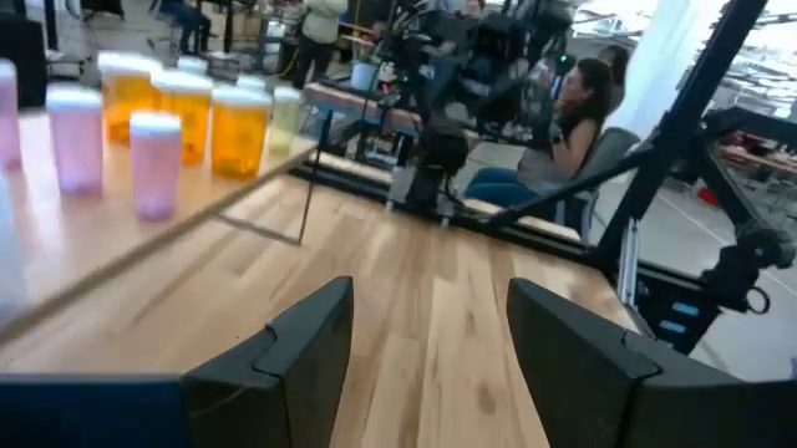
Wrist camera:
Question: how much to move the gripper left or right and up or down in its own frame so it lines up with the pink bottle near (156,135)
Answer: Left 15.3 centimetres; up 2.7 centimetres.

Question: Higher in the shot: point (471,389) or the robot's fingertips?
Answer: The robot's fingertips.

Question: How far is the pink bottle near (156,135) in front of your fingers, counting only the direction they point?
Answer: Approximately 13.9 centimetres.

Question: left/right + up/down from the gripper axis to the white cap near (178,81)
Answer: Left 18.8 centimetres; up 5.6 centimetres.

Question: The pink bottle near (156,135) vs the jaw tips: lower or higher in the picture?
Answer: Higher.

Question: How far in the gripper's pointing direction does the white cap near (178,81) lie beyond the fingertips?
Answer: Approximately 24.1 centimetres.

